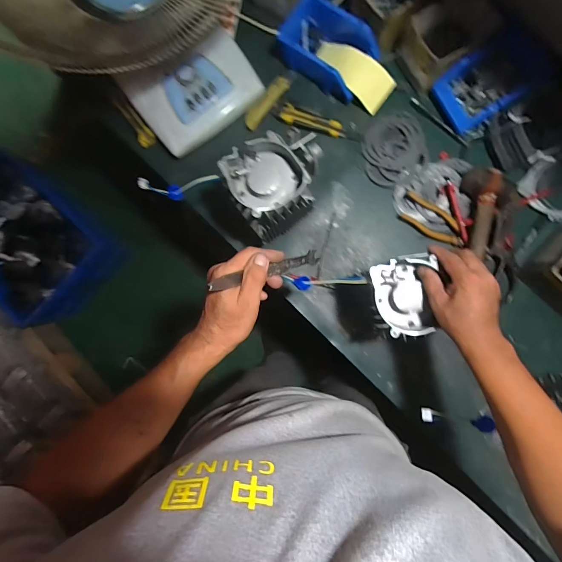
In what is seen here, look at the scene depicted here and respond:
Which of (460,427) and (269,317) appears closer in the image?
(460,427)

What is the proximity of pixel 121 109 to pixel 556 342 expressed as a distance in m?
1.033

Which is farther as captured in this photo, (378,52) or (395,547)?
(378,52)

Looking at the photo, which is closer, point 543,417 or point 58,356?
point 543,417

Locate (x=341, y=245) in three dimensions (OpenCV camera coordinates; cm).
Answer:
(12.7, -7.6, 70.2)

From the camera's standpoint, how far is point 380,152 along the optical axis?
701 millimetres

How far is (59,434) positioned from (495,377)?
4.808 feet

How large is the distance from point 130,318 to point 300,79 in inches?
46.65

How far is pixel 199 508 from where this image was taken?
200 mm

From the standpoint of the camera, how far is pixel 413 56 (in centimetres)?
65.1

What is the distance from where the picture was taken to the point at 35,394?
3.900 feet

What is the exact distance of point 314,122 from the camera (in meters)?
0.696

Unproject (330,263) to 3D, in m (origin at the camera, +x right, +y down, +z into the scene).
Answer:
(0.104, -0.037, 0.703)

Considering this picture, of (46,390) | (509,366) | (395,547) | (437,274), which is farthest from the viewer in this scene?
(46,390)

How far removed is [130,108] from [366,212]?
551 millimetres

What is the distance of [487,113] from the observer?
642mm

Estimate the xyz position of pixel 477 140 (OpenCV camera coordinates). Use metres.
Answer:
(0.405, -0.290, 0.686)

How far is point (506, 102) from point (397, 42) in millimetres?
239

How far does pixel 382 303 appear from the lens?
52.9 centimetres

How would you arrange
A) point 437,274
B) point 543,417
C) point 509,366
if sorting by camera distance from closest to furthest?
point 543,417 < point 509,366 < point 437,274

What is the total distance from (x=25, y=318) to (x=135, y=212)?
569mm

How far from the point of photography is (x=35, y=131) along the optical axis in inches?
51.32

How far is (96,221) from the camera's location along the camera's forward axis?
4.352 feet
